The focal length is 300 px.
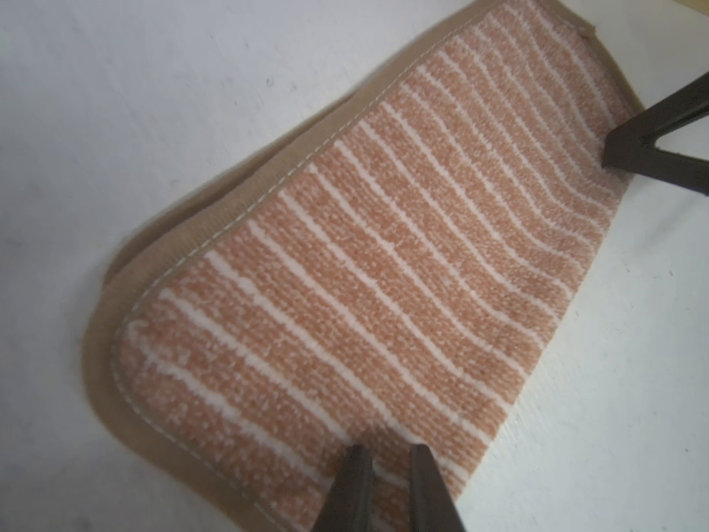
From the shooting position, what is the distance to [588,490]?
13.0 cm

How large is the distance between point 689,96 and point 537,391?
5.41 inches

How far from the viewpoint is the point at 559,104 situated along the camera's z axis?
163 millimetres

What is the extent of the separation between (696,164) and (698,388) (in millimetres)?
131

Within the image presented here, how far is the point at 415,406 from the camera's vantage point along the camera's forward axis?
0.345ft

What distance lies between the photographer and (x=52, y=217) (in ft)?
0.272

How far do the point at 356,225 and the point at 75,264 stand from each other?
0.084 m

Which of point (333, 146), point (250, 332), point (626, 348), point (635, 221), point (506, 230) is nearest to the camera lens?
point (250, 332)

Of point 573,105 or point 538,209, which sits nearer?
point 538,209

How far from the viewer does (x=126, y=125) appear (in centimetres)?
9.3

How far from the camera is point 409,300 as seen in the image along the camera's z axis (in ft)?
0.364

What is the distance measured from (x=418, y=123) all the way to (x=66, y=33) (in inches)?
4.77

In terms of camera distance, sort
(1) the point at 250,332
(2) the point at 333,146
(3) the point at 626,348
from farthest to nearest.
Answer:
(3) the point at 626,348 > (2) the point at 333,146 > (1) the point at 250,332

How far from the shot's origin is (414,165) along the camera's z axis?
0.399ft

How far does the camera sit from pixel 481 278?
12.4 centimetres

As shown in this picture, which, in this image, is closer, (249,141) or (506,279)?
(249,141)

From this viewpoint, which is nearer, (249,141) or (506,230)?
(249,141)

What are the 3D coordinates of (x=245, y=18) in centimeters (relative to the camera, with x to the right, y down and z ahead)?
(-4.1, -8.8, 11.4)

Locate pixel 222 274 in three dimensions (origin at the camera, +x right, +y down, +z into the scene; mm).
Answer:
(-40, 3, 91)

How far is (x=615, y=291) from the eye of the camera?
0.521 ft

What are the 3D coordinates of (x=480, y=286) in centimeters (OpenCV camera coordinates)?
(5.2, 0.8, 12.3)

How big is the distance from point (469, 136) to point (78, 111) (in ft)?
0.468

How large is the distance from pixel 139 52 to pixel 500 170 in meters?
0.146
